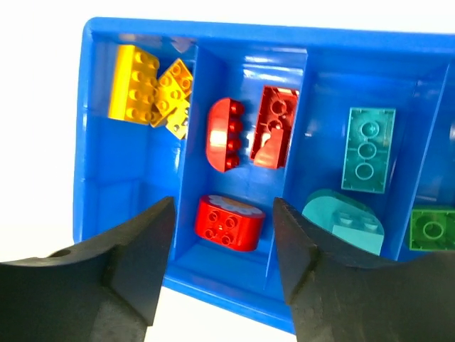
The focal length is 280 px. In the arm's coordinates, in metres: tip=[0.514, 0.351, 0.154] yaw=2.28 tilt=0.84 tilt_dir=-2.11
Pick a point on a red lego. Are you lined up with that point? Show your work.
Red lego: at (228, 222)
Going straight down, the gripper lands at: (271, 179)
Gap right in the image ≈ -0.029 m
Gap up in the image ≈ -0.033 m
Image right, in the arm's axes = (cos(yaw), sin(yaw)) = (cos(2.28), sin(2.28)) = (-0.651, 0.759)
Image up, in the arm's axes = (-sin(yaw), cos(yaw)) = (-0.759, -0.651)
Move = gap right × image right + gap up × image up = -0.029 × (-0.651, 0.759) + (-0.033) × (-0.759, -0.651) = (0.044, -0.001) m
New position = tip + move = (0.514, 0.351) + (0.044, -0.001) = (0.558, 0.350) m
Length of the move = √(0.044² + (-0.001)²) = 0.044 m
Lined up (within 0.02 m)? 0.044 ≥ 0.02, so no
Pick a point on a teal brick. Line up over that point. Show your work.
Teal brick: at (370, 127)
Going straight down, the gripper lands at: (271, 179)
Gap right in the image ≈ 0.080 m
Gap up in the image ≈ 0.044 m
Image right, in the arm's axes = (cos(yaw), sin(yaw)) = (cos(2.28), sin(2.28)) = (-0.651, 0.759)
Image up, in the arm's axes = (-sin(yaw), cos(yaw)) = (-0.759, -0.651)
Move = gap right × image right + gap up × image up = 0.080 × (-0.651, 0.759) + 0.044 × (-0.759, -0.651) = (-0.085, 0.032) m
New position = tip + move = (0.514, 0.351) + (-0.085, 0.032) = (0.429, 0.383) m
Length of the move = √((-0.085)² + 0.032²) = 0.091 m
Lined up before the move (within 0.02 m)? 0.091 ≥ 0.02, so no
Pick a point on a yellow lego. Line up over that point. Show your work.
Yellow lego: at (133, 94)
Going straight down, the gripper lands at: (271, 179)
Gap right in the image ≈ -0.109 m
Gap up in the image ≈ 0.075 m
Image right, in the arm's axes = (cos(yaw), sin(yaw)) = (cos(2.28), sin(2.28)) = (-0.651, 0.759)
Image up, in the arm's axes = (-sin(yaw), cos(yaw)) = (-0.759, -0.651)
Move = gap right × image right + gap up × image up = -0.109 × (-0.651, 0.759) + 0.075 × (-0.759, -0.651) = (0.014, -0.132) m
New position = tip + move = (0.514, 0.351) + (0.014, -0.132) = (0.528, 0.219) m
Length of the move = √(0.014² + (-0.132)²) = 0.133 m
Lined up before the move (within 0.02 m)? 0.133 ≥ 0.02, so no
